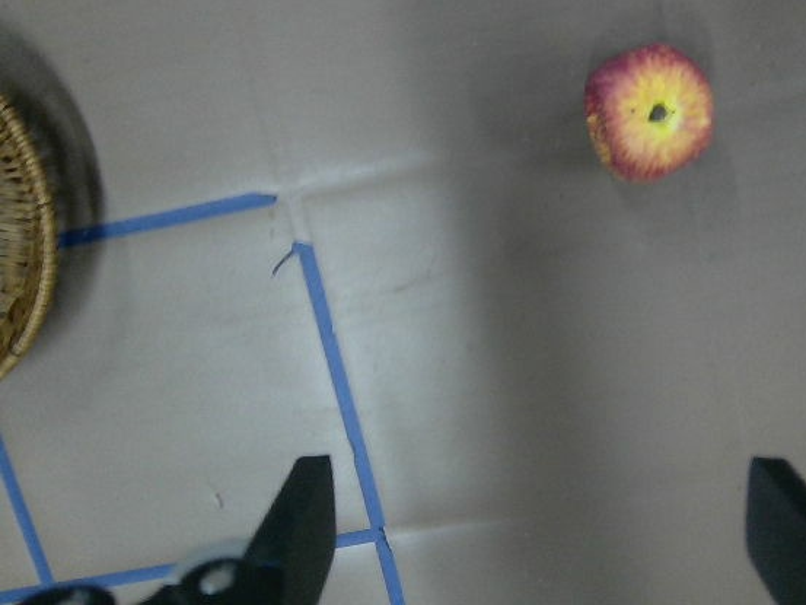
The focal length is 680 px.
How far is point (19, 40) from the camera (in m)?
0.393
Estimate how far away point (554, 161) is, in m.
0.400
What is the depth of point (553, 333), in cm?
41.9
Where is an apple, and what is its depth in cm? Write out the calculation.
Pixel: (649, 95)
Edge pixels: (592, 140), (707, 82)
Span in the image = sqrt((707 - 592)**2 + (140 - 82)**2) = 129 px
Physical span ~ 6.2 cm
Depth = focal length * physical span / span in the image = 680 * 6.2 / 129 = 32.7 cm
